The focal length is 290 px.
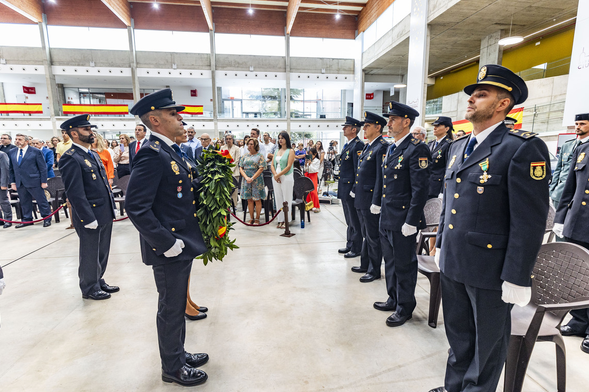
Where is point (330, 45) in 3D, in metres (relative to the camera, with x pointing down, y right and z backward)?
(-10.11, 2.38, -19.56)

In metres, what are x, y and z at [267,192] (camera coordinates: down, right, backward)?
(-0.08, -0.64, -6.86)

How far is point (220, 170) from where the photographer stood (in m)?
2.28

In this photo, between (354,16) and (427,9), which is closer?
(427,9)

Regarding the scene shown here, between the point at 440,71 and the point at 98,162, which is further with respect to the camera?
the point at 440,71

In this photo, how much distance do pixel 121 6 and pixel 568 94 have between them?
19.9 meters

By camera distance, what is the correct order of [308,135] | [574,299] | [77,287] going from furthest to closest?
[308,135], [77,287], [574,299]

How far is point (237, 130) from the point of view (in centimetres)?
2049

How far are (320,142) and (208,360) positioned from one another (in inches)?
405

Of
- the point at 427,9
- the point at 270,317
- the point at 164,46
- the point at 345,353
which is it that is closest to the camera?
the point at 345,353

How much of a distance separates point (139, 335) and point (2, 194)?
631 centimetres

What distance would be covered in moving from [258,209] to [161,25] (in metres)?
17.5

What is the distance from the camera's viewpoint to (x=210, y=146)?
2.67 metres

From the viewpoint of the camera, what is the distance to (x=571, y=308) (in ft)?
5.56

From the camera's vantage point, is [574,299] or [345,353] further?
[345,353]

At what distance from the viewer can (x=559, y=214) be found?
9.48 ft

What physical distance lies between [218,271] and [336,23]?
19.7 metres

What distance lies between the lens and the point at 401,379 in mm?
2112

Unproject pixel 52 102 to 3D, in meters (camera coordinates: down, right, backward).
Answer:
(-5.70, -14.73, -17.65)

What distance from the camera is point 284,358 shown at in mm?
2339

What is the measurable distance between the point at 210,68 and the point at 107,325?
18752 mm

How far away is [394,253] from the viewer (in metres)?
2.80

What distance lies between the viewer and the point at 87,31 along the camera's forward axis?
17.5 metres
